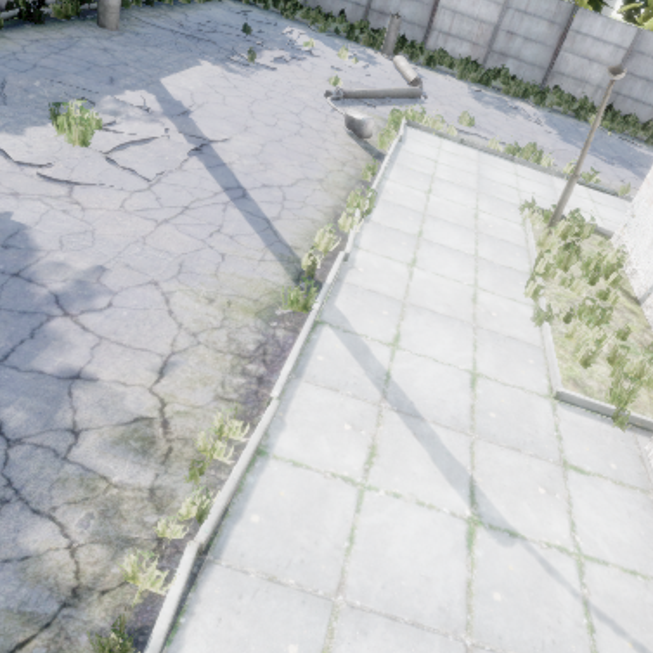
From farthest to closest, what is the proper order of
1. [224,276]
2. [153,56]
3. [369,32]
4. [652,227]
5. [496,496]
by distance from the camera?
[369,32], [153,56], [652,227], [224,276], [496,496]

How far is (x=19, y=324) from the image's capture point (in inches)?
225

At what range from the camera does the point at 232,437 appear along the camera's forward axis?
5.18 metres

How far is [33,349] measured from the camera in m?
5.51

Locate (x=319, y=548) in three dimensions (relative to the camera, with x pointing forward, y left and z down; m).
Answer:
(4.58, 0.01, 1.67)

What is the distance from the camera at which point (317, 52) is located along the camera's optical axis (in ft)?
57.1

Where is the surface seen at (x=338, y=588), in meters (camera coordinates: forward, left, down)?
(4.38, -0.13, 1.88)

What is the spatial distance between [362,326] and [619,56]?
22685 mm

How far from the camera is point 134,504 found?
15.0ft

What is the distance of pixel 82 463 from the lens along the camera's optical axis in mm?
4745

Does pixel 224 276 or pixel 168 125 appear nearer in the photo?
pixel 224 276

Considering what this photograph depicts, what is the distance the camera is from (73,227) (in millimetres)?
7080

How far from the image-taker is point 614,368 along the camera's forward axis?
7.26 metres

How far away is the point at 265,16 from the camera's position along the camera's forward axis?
66.2 feet

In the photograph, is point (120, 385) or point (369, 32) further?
point (369, 32)

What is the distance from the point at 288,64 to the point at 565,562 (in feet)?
48.1

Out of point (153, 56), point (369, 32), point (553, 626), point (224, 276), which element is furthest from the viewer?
point (369, 32)

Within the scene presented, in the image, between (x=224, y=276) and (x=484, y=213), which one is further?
(x=484, y=213)

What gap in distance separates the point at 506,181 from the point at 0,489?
11.1m

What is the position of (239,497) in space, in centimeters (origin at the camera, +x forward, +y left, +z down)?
(478, 65, 133)

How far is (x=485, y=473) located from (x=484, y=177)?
8459 millimetres

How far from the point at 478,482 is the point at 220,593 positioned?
2482 millimetres

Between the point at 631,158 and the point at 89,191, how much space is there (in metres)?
17.0
